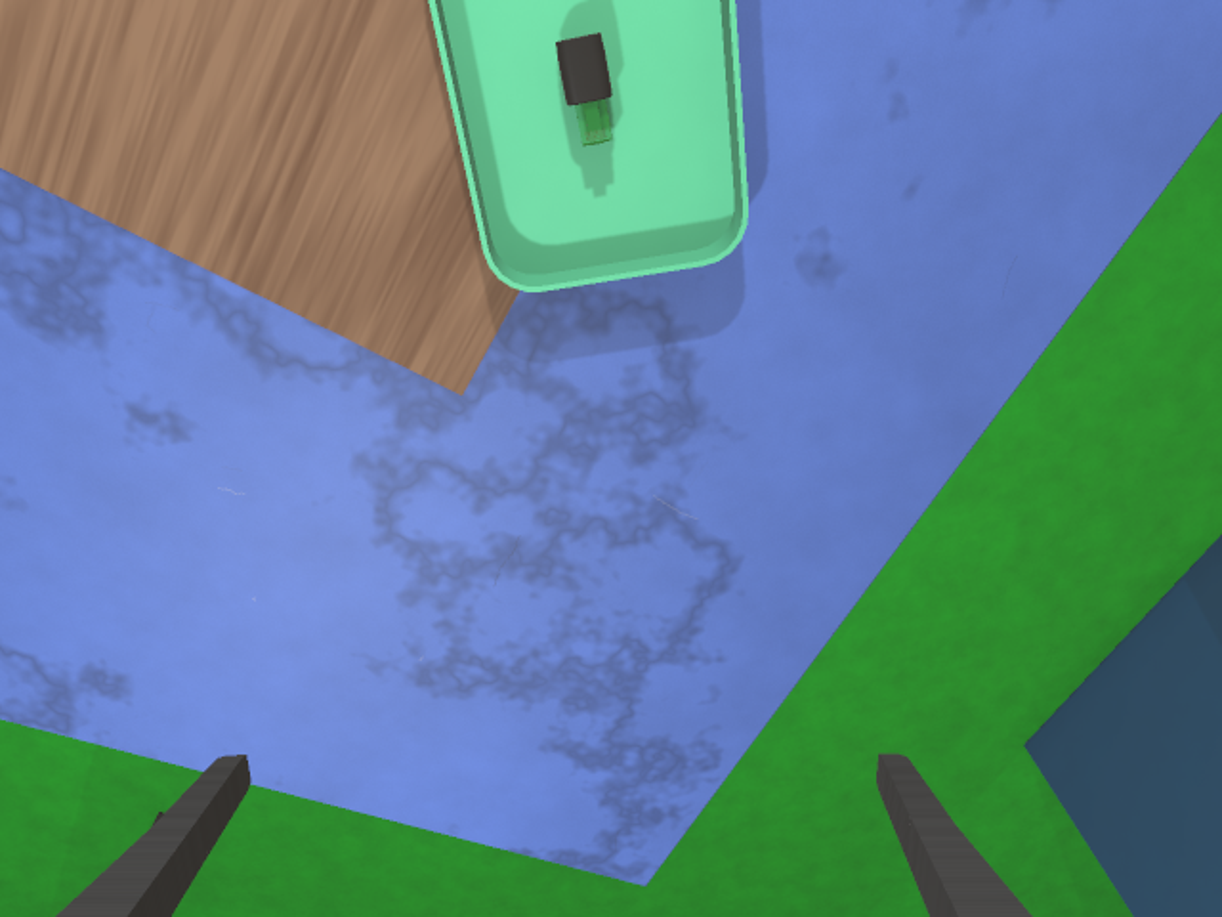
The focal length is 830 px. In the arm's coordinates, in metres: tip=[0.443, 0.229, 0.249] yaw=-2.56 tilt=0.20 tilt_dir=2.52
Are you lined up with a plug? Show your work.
Plug: at (587, 85)
Going straight down, the gripper lands at: (557, 268)
Offset right in the image ≈ 0.014 m
Offset up in the image ≈ 0.070 m
Image right, in the arm's axes = (cos(yaw), sin(yaw)) = (cos(-2.56), sin(-2.56)) = (-0.836, -0.549)
Image up, in the arm's axes = (-sin(yaw), cos(yaw)) = (0.549, -0.836)
Move = offset right · image right + offset up · image up = 0.014 · (-0.836, -0.549) + 0.070 · (0.549, -0.836) = (0.027, -0.066) m
Target = tip + move = (0.443, 0.229) + (0.027, -0.066) = (0.470, 0.163) m
Distance to move = √(0.027² + (-0.066)²) = 0.071 m
Lined up (within 0.02 m)? 0.071 ≥ 0.02, so no
